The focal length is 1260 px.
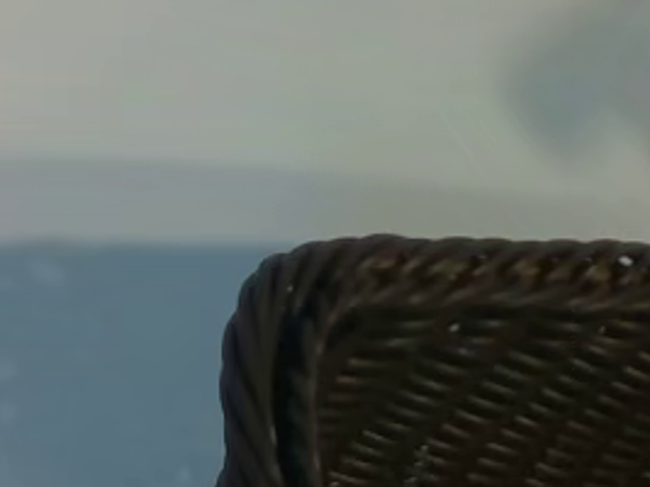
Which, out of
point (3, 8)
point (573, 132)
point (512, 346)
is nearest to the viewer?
point (512, 346)

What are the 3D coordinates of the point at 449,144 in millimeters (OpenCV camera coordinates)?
(37, -29, 376)

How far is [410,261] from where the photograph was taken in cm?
23.0

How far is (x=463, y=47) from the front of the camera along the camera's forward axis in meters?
0.400

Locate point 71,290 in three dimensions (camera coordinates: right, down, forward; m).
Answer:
(-0.057, 0.011, 0.295)

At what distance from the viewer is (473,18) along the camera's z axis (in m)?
0.409

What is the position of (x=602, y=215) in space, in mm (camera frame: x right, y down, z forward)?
(87, -9, 391)

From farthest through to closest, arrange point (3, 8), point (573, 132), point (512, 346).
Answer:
1. point (573, 132)
2. point (3, 8)
3. point (512, 346)

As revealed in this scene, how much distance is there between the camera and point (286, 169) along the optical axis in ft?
1.123

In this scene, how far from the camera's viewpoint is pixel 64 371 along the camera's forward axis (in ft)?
0.932

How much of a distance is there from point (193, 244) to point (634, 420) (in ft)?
0.378

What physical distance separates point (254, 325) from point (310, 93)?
159mm

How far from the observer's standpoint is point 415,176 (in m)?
0.364

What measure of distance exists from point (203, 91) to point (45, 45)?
0.041m

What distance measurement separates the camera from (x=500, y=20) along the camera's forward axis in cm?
41.5

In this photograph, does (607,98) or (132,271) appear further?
(607,98)

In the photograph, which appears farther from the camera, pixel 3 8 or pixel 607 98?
pixel 607 98

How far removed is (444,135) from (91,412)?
14.6 centimetres

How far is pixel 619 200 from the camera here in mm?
398

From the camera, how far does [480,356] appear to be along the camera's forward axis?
0.252m

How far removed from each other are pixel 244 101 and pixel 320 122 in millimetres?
23

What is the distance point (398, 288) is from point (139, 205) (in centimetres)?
10.6
